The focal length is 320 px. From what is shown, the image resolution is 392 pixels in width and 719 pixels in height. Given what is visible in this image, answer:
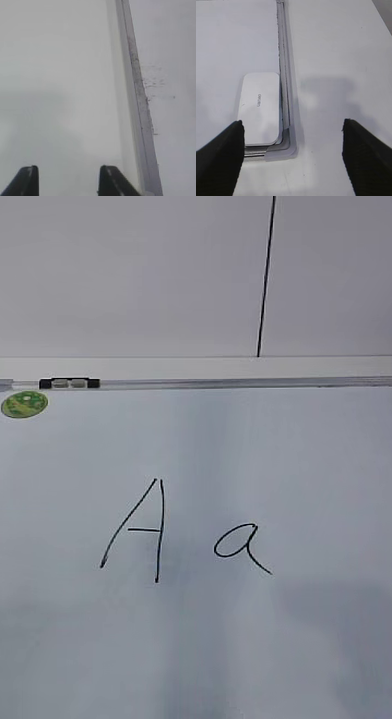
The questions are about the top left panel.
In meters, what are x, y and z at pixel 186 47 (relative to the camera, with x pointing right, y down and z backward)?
(0.119, -0.069, -0.460)

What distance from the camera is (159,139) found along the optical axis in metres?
0.362

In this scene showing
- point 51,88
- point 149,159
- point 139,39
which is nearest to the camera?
point 149,159

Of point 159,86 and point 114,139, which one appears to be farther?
point 159,86

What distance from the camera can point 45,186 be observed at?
1.061 ft

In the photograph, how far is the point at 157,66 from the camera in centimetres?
43.5

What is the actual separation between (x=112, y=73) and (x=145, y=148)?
0.120m

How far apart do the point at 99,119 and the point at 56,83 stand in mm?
78

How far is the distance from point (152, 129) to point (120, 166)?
59 mm

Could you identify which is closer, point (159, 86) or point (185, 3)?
point (159, 86)

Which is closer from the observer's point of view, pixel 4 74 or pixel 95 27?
pixel 4 74

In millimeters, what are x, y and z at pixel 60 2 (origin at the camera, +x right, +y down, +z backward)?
(-62, -157, -535)

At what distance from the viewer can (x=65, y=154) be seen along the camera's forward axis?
0.349 metres

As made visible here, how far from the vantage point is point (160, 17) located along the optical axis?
504 millimetres

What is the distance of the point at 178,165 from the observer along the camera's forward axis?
1.122ft

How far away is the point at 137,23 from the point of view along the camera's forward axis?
495 millimetres

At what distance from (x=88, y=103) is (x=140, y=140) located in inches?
3.07

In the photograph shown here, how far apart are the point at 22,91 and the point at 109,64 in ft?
0.401

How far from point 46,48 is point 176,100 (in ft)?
0.635

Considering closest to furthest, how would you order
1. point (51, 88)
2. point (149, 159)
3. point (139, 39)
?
1. point (149, 159)
2. point (51, 88)
3. point (139, 39)

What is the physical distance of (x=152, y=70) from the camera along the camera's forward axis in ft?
1.410

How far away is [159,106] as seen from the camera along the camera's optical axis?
15.43 inches

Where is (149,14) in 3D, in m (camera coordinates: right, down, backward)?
(0.078, -0.126, -0.508)
